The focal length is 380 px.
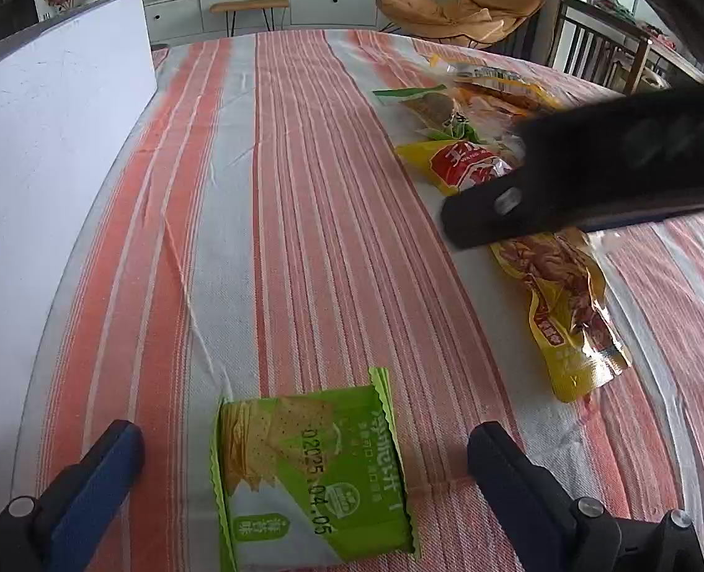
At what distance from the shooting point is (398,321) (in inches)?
5.51

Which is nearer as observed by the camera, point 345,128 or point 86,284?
point 86,284

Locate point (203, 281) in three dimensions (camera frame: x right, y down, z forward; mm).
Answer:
(-59, -2, 144)

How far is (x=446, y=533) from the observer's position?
0.09 m

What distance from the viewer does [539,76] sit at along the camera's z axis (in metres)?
0.42

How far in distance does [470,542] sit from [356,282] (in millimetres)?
102

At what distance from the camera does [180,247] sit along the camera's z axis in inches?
6.08

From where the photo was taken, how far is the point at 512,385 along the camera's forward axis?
12.7 centimetres

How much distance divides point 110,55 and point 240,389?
240 millimetres

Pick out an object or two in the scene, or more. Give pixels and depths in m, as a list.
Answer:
- green cracker packet (307, 477): 0.087 m

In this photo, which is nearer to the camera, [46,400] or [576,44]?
[46,400]

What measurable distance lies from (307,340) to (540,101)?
322 mm

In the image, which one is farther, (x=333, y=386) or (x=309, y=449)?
(x=333, y=386)

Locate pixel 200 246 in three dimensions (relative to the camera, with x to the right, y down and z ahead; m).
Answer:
(-0.065, -0.018, 0.156)

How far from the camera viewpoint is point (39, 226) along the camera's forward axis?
0.415 feet

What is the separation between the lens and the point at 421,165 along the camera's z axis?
203mm

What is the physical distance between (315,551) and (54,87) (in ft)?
0.73

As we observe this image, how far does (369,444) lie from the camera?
0.09 m
